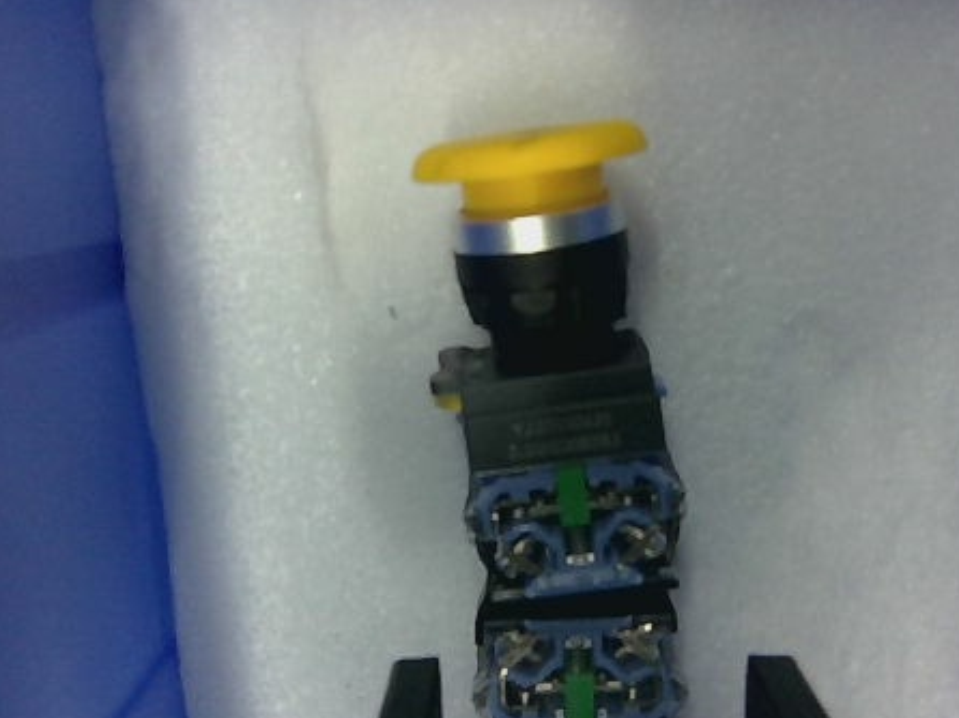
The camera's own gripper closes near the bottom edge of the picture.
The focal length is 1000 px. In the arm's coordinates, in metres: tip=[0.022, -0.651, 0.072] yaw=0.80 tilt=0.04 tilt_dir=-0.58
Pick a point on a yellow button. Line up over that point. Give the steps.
Yellow button: pixel (534, 170)
Where the gripper would land: (585, 682)
Gap right in the picture ≈ -0.008 m
Gap up in the picture ≈ 0.087 m
Picture right, in the arm's axes = (cos(yaw), sin(yaw)) = (cos(0.80), sin(0.80)) = (0.697, 0.717)
Picture up, in the arm's axes = (-sin(yaw), cos(yaw)) = (-0.717, 0.697)
Move = gap right × picture right + gap up × picture up = -0.008 × (0.697, 0.717) + 0.087 × (-0.717, 0.697) = (-0.068, 0.055) m
Target = tip + move = (0.022, -0.651) + (-0.068, 0.055) = (-0.046, -0.596) m
Length of the move = √((-0.068)² + 0.055²) = 0.087 m
Lined up before the move (within 0.02 m)? 0.087 ≥ 0.02, so no
